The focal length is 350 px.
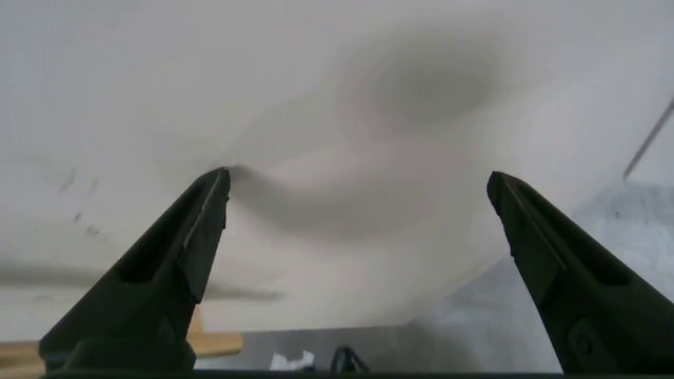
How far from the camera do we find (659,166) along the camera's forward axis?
1.318 feet

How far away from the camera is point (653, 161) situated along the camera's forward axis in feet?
1.298

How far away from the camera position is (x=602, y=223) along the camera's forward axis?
1.950 feet

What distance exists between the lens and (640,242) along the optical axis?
1.840ft

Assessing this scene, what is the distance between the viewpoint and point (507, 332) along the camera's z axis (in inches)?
23.87

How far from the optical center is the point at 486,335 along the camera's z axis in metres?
0.621

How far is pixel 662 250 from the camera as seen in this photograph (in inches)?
21.49

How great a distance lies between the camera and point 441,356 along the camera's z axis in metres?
0.645
